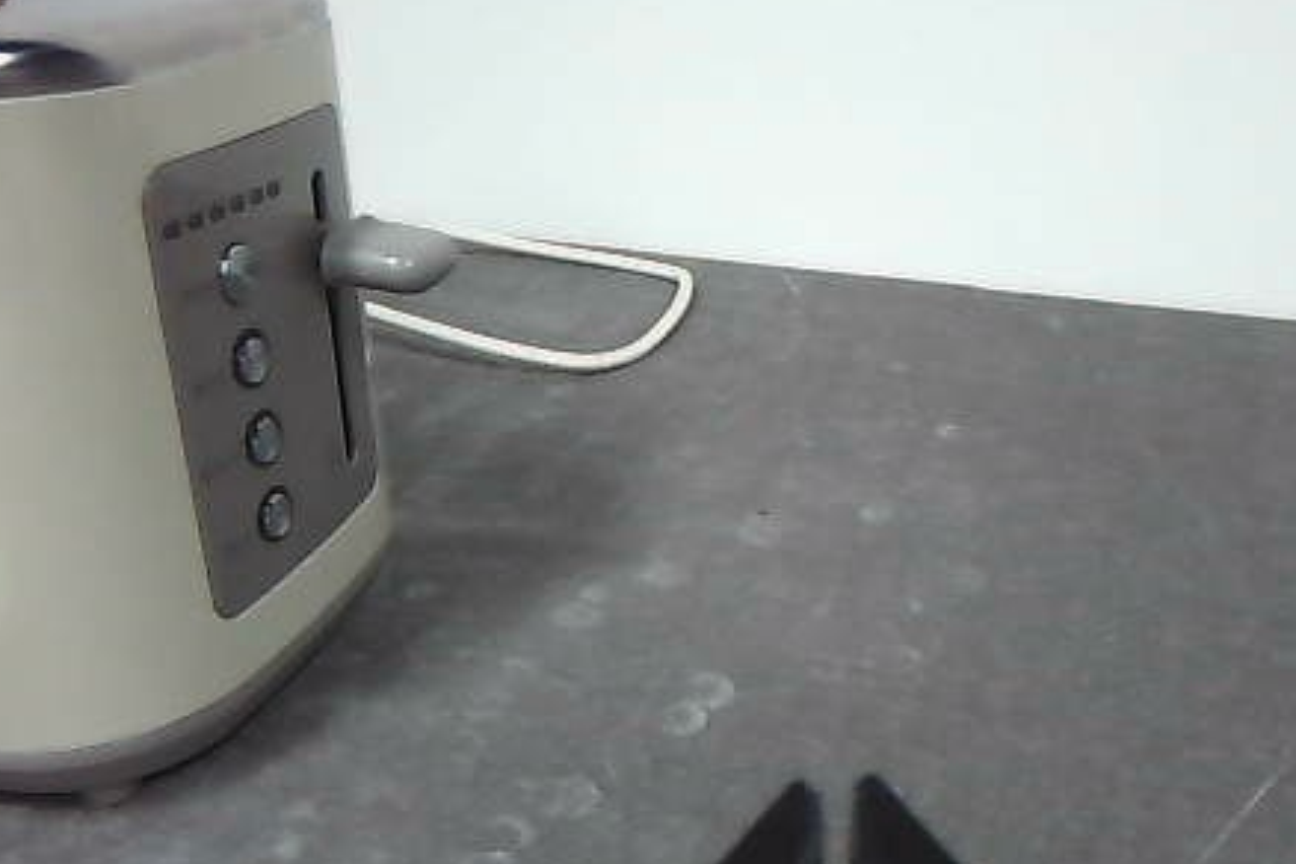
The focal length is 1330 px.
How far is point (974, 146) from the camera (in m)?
0.708
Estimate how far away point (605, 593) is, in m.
0.433
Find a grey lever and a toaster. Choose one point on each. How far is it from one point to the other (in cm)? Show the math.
Grey lever: at (374, 252), depth ≈ 33.8 cm
Toaster: at (131, 504), depth ≈ 29.6 cm
Gap across the image ≈ 7.5 cm
Depth gap = 33.8 - 29.6 = 4.2 cm
Distance = √(gap across the image² + depth gap²) = √(7.5² + 4.2²) = 8.6 cm
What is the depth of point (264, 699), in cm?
36.5
